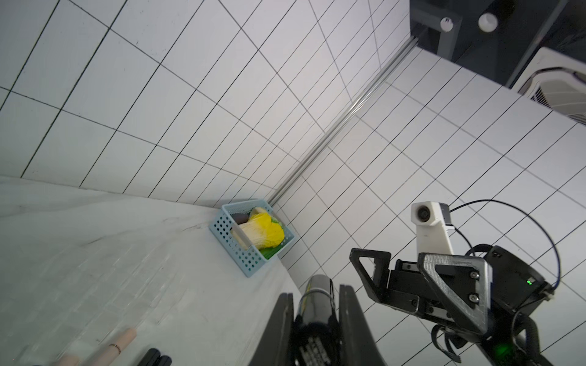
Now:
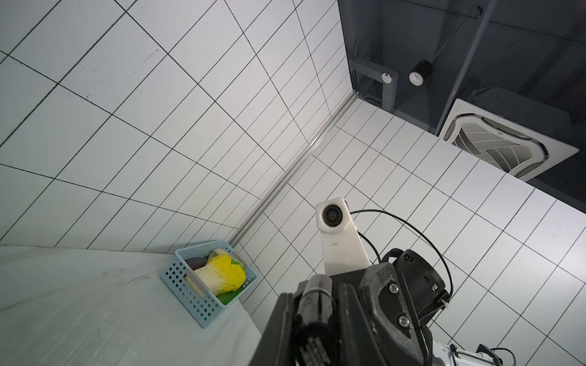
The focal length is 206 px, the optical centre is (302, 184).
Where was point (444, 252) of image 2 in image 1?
[506, 232]
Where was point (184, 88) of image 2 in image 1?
[227, 33]
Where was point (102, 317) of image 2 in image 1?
[165, 257]
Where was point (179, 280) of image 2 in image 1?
[226, 232]
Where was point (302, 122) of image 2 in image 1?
[349, 77]
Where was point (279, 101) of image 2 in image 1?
[325, 50]
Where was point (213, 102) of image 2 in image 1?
[257, 50]
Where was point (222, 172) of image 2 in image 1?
[263, 131]
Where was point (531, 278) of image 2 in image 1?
out of view
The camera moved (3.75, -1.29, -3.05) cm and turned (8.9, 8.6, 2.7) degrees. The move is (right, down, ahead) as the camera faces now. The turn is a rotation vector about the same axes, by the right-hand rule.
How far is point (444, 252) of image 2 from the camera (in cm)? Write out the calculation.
Match in image 1: (506, 232)
Lens distortion: small
Without the rotation = (506, 232) rotated by (-8.9, -8.6, -2.7) degrees = (462, 251)
Parallax in x = 462 - 444 = 18 px
Pixels from centre = 462 - 302 = 160 px
Depth = (focal length · move right - pixels from centre · move ahead) / parallax = (206 · 3.75 - 160 · (-3.05)) / 18 = (772.5 - (-488)) / 18 = 1260.5 / 18 = 70.0 cm
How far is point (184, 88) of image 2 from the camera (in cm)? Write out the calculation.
Match in image 1: (227, 33)
Lens distortion: small, but non-square pixels can throw off triangulation
Depth by eye ≈ 47.9 cm
